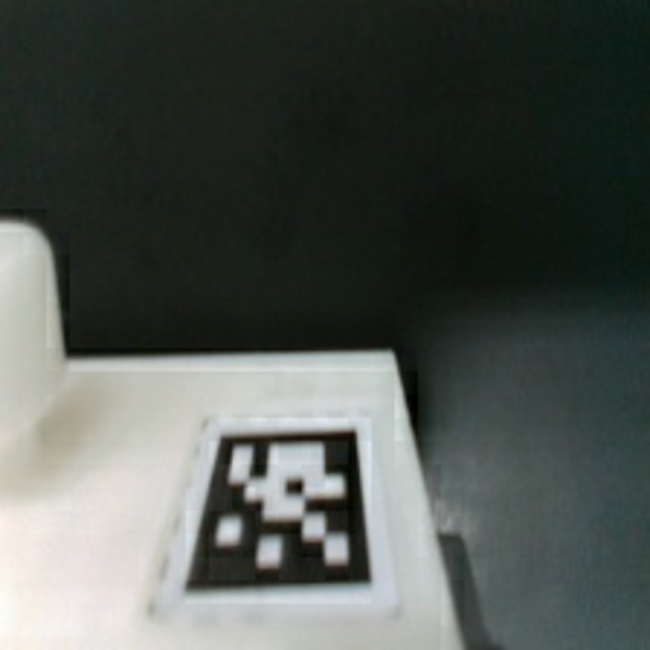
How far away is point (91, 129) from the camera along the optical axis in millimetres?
81

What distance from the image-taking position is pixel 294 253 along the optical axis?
0.085m

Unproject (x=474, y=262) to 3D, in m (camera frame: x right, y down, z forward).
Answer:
(0.027, -0.006, 0.086)

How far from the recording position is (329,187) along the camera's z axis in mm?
83

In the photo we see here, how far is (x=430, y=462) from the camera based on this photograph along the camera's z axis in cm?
9.3

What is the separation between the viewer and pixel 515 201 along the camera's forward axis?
8.4 cm

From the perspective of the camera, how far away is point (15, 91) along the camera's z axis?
8.0cm

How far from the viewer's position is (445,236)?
0.278 ft

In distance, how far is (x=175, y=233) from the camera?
8.5 centimetres

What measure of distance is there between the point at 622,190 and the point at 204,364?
8.0cm

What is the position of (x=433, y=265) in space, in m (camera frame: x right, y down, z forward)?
(0.019, -0.006, 0.086)

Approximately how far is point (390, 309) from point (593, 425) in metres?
0.043

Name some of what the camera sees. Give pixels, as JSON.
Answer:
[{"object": "white tagged panel", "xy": [285, 509]}]

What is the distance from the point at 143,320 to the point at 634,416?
97 mm

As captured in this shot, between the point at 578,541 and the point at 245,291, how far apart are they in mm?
75
